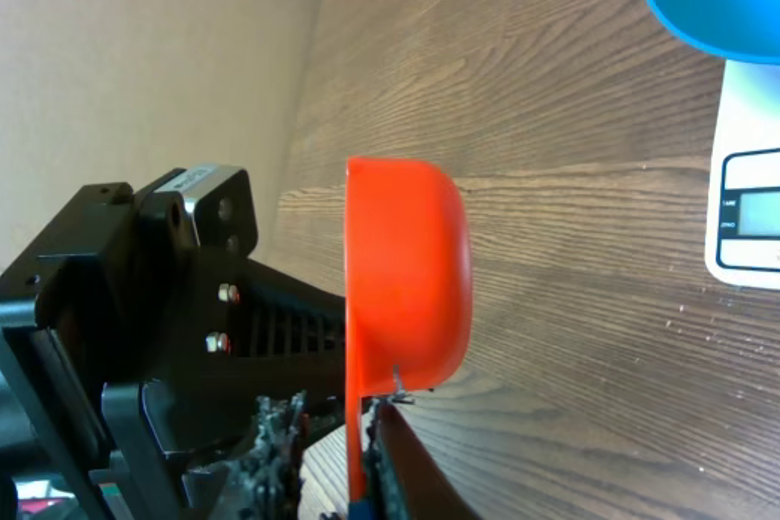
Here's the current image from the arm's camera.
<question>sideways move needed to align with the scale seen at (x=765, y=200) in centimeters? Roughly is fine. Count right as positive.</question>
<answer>19</answer>
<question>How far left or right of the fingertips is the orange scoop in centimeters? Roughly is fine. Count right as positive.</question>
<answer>2</answer>
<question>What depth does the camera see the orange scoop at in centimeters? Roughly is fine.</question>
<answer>11</answer>
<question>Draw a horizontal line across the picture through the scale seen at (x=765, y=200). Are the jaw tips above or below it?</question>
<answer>below</answer>
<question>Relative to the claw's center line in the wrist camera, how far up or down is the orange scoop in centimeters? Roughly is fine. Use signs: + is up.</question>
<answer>1</answer>
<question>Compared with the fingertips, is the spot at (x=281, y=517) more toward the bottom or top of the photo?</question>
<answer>bottom</answer>
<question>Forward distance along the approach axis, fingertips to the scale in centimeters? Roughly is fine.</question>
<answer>14</answer>
